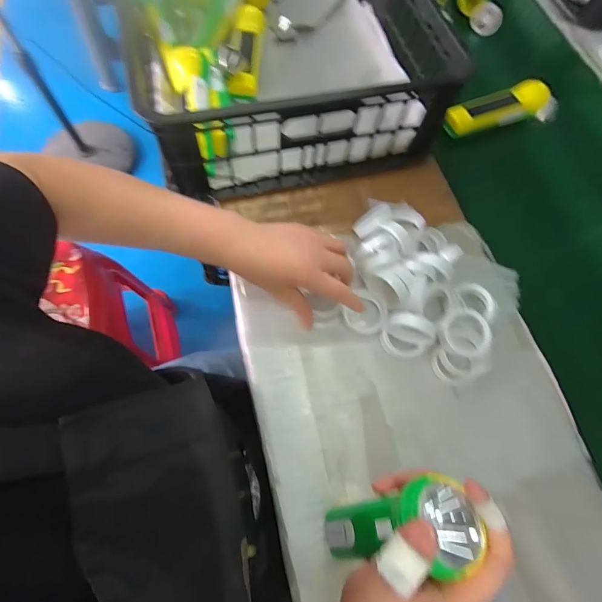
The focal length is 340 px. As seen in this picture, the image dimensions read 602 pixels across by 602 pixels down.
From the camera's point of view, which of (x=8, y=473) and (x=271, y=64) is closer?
(x=8, y=473)

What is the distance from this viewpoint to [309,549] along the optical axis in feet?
1.07

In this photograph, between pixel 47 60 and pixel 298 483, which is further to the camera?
pixel 47 60

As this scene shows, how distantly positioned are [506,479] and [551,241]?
2.816ft

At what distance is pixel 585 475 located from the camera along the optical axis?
36.4cm

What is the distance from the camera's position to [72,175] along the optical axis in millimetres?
306

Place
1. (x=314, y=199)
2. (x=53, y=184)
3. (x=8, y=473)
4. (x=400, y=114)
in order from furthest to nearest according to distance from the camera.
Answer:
(x=314, y=199) > (x=400, y=114) > (x=53, y=184) > (x=8, y=473)

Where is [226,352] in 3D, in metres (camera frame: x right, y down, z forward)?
(-0.127, 0.089, 0.588)

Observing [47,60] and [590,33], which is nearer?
[590,33]

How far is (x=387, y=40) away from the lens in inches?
22.09

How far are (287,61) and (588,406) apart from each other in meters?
0.83

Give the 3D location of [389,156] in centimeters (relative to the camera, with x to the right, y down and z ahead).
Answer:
(12.9, -21.2, 50.3)

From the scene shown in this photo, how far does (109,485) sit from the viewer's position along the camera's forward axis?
18.5cm

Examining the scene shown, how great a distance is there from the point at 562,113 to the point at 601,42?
0.636ft

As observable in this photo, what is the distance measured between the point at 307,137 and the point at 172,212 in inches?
7.85

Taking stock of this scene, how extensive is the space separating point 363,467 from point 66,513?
266 mm

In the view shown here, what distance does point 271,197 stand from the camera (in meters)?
0.48

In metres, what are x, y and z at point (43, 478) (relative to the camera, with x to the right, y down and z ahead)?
(-0.123, 0.085, 0.164)

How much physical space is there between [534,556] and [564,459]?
10.3 centimetres

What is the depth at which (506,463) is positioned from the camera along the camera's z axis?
1.170 feet

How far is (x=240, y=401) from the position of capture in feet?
1.57

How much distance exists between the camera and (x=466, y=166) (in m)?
1.00

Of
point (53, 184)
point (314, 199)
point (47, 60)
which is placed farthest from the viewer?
point (47, 60)
